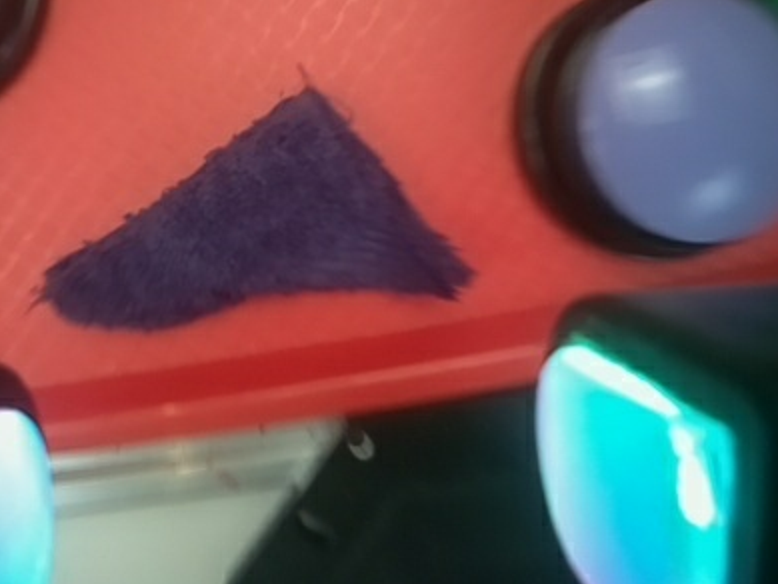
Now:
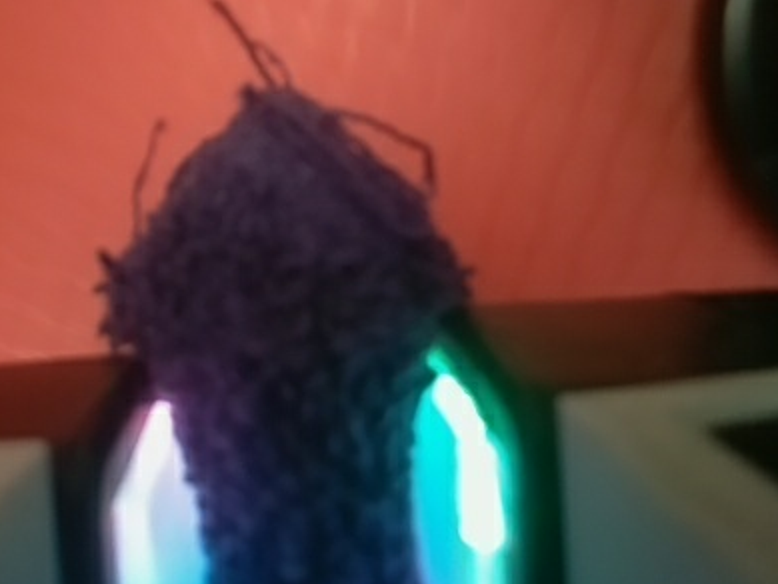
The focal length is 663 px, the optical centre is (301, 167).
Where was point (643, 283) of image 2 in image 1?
[454, 194]
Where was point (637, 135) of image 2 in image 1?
[473, 115]
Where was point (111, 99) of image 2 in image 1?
[199, 10]
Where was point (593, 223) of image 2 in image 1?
[437, 154]
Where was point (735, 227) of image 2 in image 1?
[510, 179]
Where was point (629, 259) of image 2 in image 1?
[450, 179]
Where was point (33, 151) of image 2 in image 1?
[145, 25]
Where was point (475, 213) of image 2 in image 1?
[377, 131]
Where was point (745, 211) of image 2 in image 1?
[518, 172]
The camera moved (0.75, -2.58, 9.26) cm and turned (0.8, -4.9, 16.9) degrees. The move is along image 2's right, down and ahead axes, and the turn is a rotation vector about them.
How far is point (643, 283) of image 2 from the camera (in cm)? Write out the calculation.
In image 1: (454, 194)
Lens distortion: small
Corrected for the turn = (454, 194) rotated by (-0.8, 4.9, -16.9) degrees = (517, 149)
Disparity in y = 149 - 283 = -134 px
Pixels from centre = 149 - 167 = -18 px
Depth = (focal length * move down - pixels from centre * move ahead) / disparity = (663 * (-2.58) - (-18) * 9.26) / (-134) = (-1710.54 - (-166.68)) / (-134) = -1543.86 / (-134) = 11.5 cm
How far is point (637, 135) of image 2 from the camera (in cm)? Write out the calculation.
In image 1: (473, 115)
Lens distortion: small
Corrected for the turn = (473, 115) rotated by (-0.8, 4.9, -16.9) degrees = (512, 66)
Disparity in x = 512 - 637 = -125 px
Pixels from centre = 512 - 301 = 211 px
Depth = (focal length * move right - pixels from centre * move ahead) / disparity = (663 * 0.75 - 211 * 9.26) / (-125) = (497.25 - 1953.86) / (-125) = -1456.61 / (-125) = 11.7 cm
